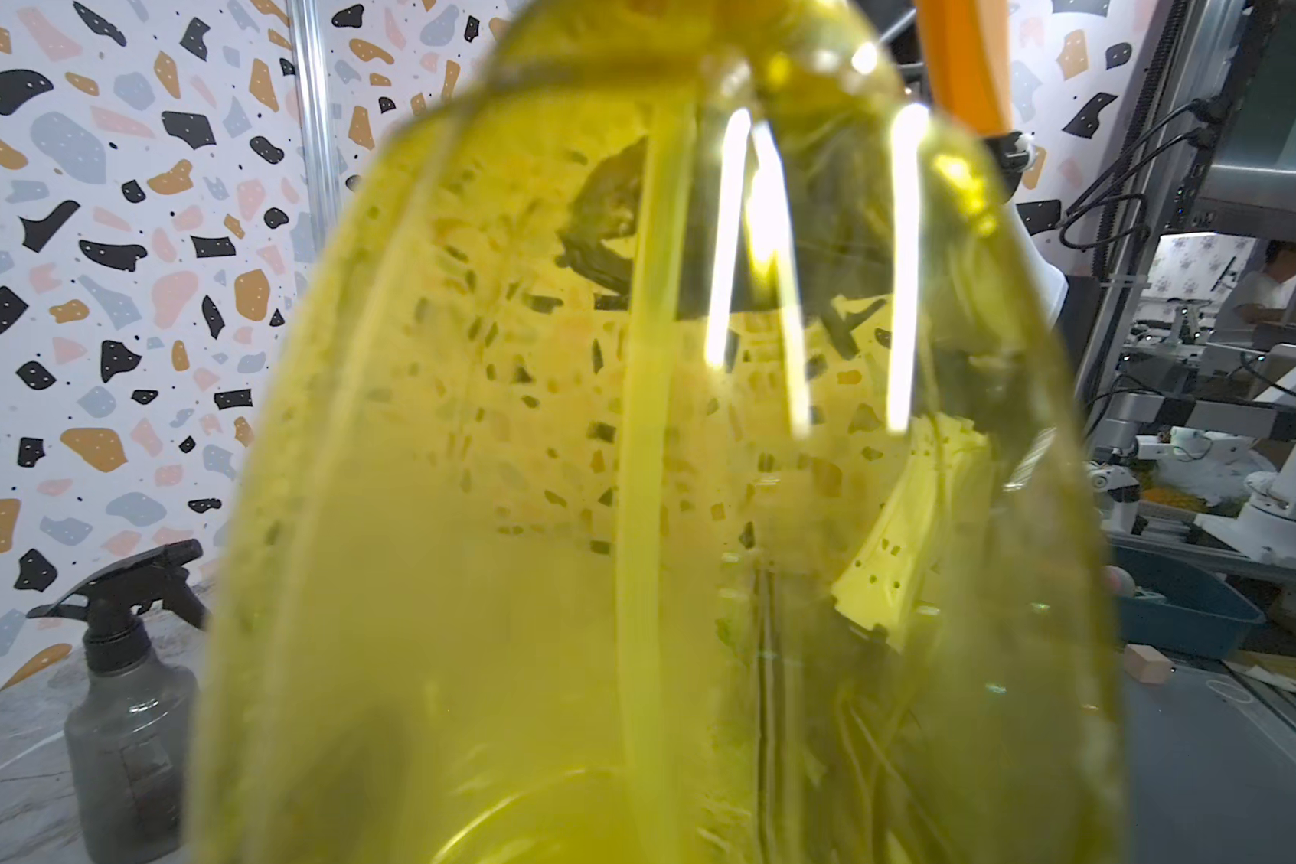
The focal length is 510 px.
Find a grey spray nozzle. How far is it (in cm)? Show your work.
Pixel: (146, 577)
Edges: (106, 566), (149, 648)
Size in pixels = √((149 − 106)² + (648 − 566)²) = 93 px
True size ≈ 6.2 cm
Distance from the camera = focal length × true size ÷ size in pixels = 510 × 6.2 ÷ 93 = 34.0 cm
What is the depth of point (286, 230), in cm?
73.9
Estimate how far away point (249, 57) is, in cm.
65.3
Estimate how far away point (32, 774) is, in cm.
41.5
